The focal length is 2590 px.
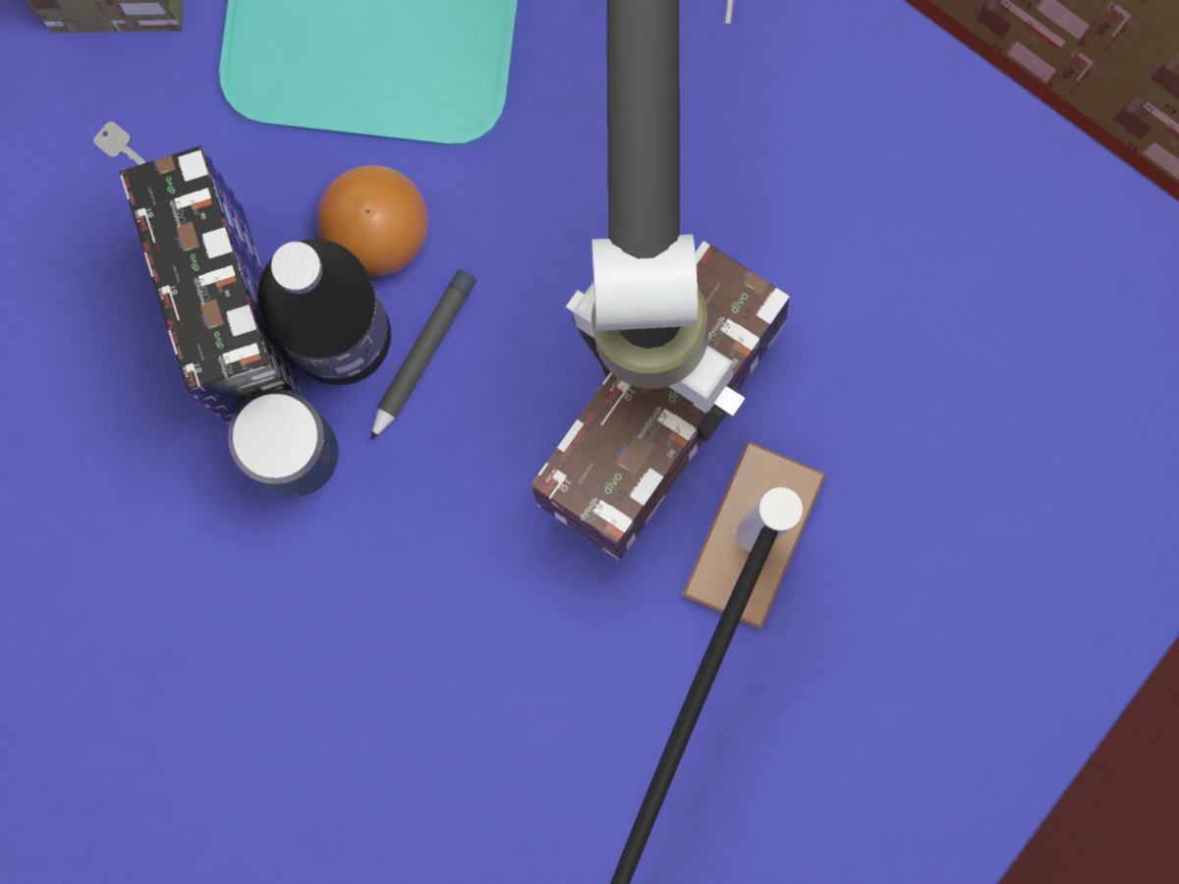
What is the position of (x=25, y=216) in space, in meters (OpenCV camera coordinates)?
(-0.419, -0.167, 1.919)

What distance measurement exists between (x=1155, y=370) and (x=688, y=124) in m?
0.392

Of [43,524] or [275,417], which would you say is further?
[43,524]

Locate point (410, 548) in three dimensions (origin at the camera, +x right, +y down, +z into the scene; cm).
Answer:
(-13.1, 7.8, 189.6)

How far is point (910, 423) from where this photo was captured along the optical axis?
6.255ft

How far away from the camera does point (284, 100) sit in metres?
1.926

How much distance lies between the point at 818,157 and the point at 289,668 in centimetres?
54.4

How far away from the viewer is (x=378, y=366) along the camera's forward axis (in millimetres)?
1907

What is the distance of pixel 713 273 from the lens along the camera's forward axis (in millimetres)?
1778

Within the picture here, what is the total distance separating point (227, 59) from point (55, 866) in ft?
1.986

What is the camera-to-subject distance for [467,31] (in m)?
1.932

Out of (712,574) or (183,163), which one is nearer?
(183,163)

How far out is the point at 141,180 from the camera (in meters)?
1.709

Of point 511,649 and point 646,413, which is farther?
point 511,649

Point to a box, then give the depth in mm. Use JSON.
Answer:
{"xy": [206, 280], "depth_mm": 1702}

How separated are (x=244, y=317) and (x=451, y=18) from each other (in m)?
0.354

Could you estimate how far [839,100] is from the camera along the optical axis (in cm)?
193.1

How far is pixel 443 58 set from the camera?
1.930 meters
